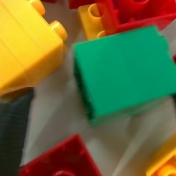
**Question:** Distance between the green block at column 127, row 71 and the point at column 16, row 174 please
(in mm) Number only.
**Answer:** 55

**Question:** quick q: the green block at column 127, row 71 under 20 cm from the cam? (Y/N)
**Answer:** Y

